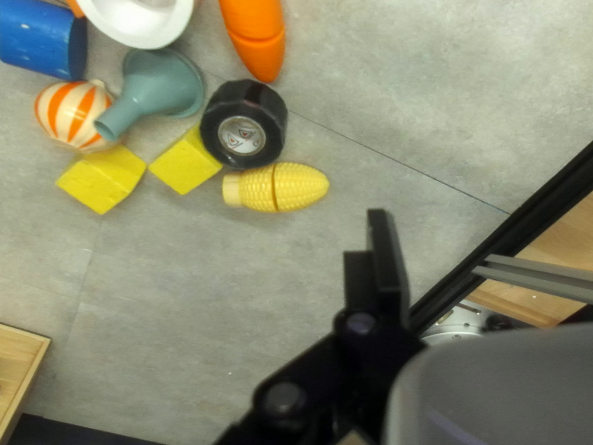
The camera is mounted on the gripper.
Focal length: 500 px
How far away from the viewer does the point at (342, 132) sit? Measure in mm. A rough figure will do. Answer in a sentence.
In camera coordinates, the point at (342, 132) has a depth of 368 millimetres.
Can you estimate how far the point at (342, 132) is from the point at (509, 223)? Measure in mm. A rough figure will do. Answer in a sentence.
The point at (509, 223) and the point at (342, 132) are 164 millimetres apart.
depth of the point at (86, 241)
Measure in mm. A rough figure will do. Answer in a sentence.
The distance from the camera to the point at (86, 241) is 487 millimetres.
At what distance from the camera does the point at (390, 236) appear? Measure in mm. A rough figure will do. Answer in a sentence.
As far as I can tell, the point at (390, 236) is 128 millimetres from the camera.
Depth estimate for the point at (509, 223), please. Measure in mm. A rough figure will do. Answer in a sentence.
The distance between the lens and the point at (509, 223) is 407 millimetres.
